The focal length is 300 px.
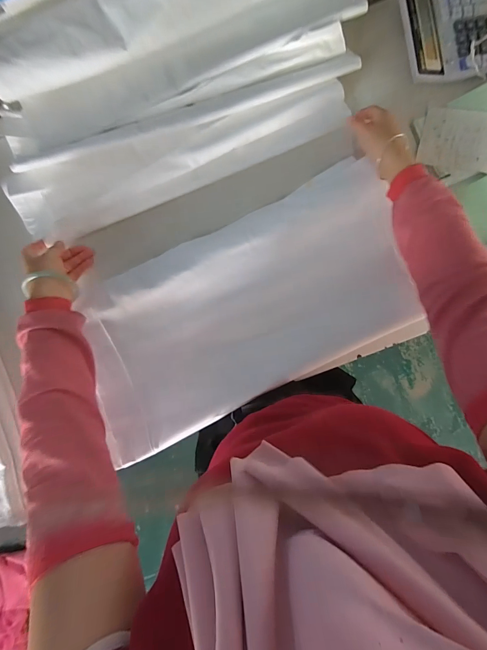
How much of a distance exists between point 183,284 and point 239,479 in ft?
0.998

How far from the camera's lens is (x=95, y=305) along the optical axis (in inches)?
19.18

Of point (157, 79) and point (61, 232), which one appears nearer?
point (157, 79)

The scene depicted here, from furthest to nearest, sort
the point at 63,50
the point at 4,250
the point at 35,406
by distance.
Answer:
the point at 4,250 → the point at 63,50 → the point at 35,406

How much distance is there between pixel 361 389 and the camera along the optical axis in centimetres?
136.2

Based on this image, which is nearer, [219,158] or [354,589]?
[354,589]

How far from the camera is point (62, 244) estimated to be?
18.64 inches

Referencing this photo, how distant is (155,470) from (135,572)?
7.88 inches

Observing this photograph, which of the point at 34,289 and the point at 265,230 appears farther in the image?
the point at 265,230

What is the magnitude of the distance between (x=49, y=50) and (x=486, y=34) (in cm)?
66.6

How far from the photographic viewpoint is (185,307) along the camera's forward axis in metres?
0.473

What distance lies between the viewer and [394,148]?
393mm

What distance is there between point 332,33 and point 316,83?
6.8 centimetres

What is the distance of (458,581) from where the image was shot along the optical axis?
159 millimetres

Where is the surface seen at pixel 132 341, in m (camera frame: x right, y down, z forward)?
(-0.171, 0.023, 0.463)

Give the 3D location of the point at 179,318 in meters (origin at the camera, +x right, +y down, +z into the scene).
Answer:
(-0.102, -0.013, 0.472)

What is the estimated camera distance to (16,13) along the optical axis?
0.396 m

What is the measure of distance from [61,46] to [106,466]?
1.799 feet

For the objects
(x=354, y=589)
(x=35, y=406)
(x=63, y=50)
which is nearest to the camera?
(x=354, y=589)

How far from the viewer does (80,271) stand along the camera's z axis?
0.491m

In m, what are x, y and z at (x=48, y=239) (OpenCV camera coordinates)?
(-0.323, -0.143, 0.489)

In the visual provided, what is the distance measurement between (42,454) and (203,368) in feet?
0.750

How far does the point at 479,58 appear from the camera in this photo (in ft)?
1.489
